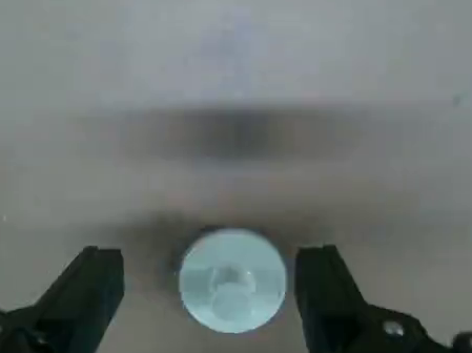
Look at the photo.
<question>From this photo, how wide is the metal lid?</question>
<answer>6cm</answer>
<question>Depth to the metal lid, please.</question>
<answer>23cm</answer>
